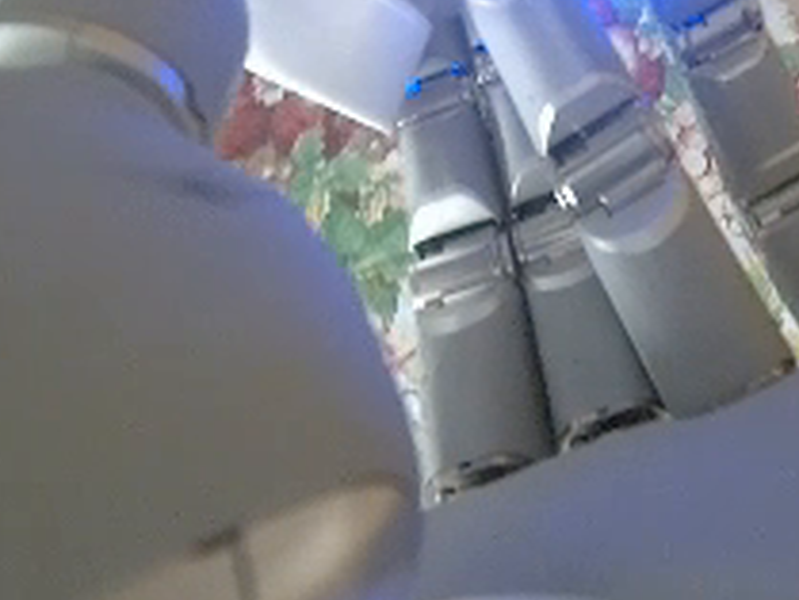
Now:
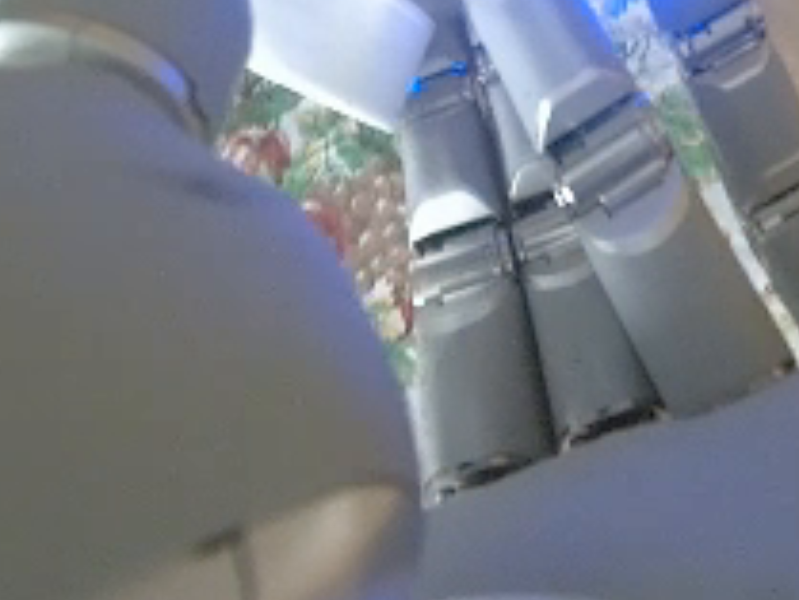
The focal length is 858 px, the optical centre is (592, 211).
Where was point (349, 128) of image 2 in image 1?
out of view
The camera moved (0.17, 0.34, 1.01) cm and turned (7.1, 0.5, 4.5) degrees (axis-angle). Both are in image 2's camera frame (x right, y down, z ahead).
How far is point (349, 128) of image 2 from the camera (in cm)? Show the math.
In image 1: out of view, so can't triangulate
Depth ≈ 62.7 cm
